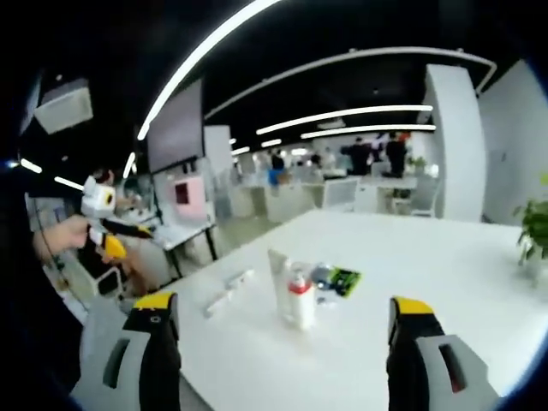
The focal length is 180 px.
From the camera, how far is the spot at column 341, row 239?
31 inches
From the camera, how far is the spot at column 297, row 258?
27 inches
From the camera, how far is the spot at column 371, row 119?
160 inches
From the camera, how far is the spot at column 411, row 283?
16 inches
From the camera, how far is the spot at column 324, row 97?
140 inches
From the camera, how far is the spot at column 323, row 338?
13 inches
